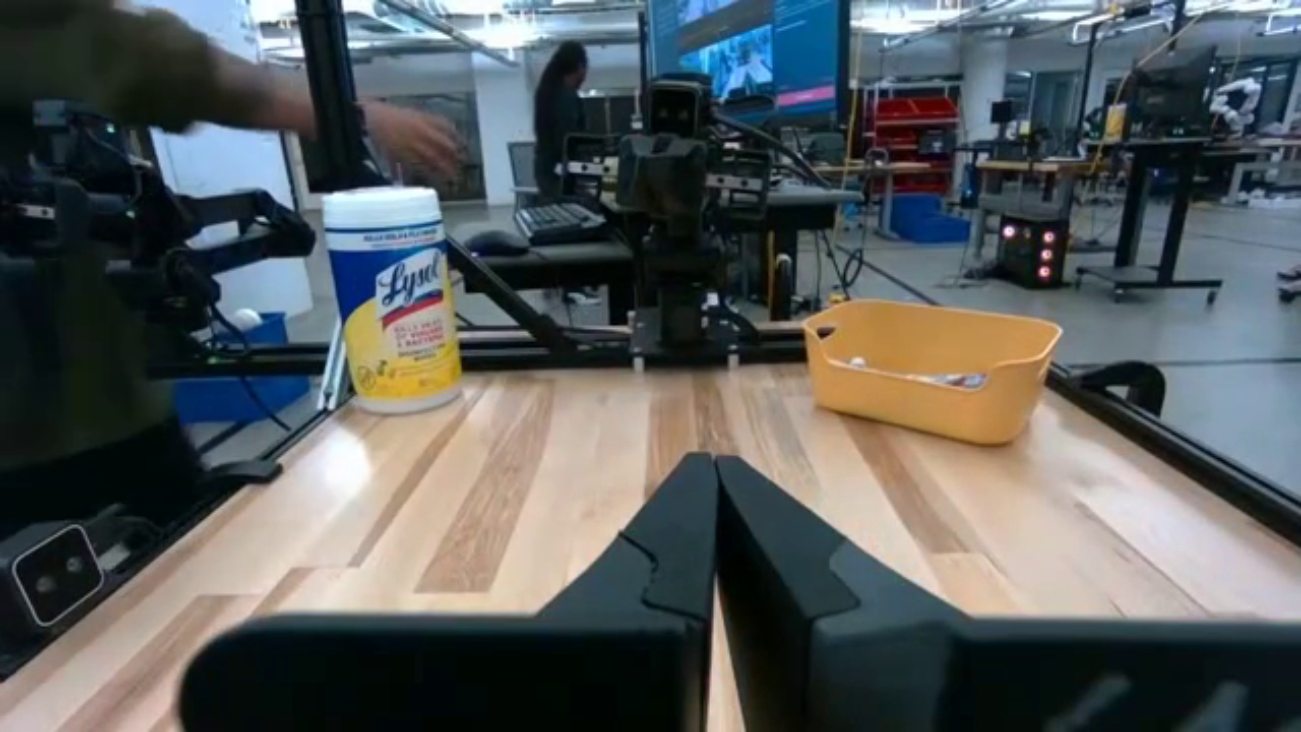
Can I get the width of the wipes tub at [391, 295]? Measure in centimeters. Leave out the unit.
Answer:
10.7
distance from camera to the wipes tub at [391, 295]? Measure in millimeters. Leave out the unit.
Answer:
614
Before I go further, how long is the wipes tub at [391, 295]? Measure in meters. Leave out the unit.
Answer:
0.217
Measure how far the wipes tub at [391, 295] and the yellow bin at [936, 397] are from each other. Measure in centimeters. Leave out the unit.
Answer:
49.5
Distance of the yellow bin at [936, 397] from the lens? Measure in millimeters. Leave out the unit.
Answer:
548
